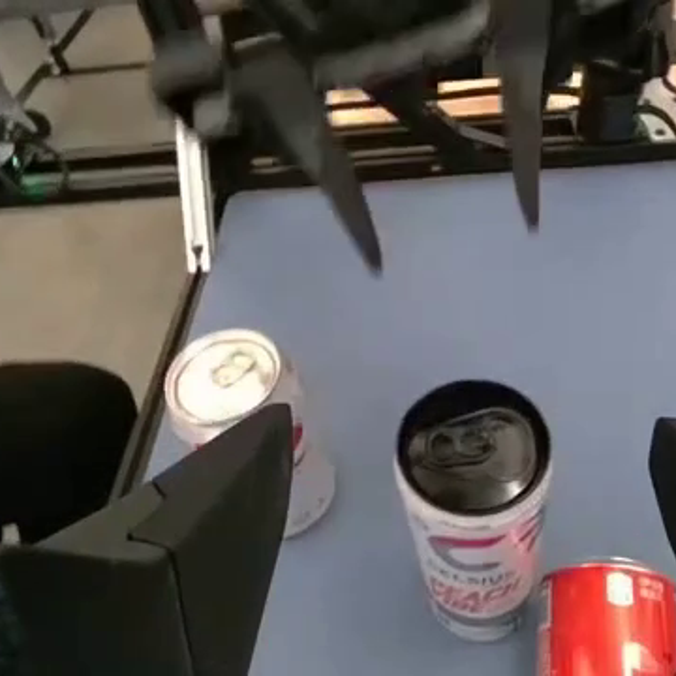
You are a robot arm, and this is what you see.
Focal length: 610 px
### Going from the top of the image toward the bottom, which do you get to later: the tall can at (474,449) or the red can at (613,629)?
the red can

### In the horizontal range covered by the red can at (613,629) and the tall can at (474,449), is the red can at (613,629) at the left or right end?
right

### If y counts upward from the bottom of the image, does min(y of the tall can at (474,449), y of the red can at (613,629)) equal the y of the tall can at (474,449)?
no

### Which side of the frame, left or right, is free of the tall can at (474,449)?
left

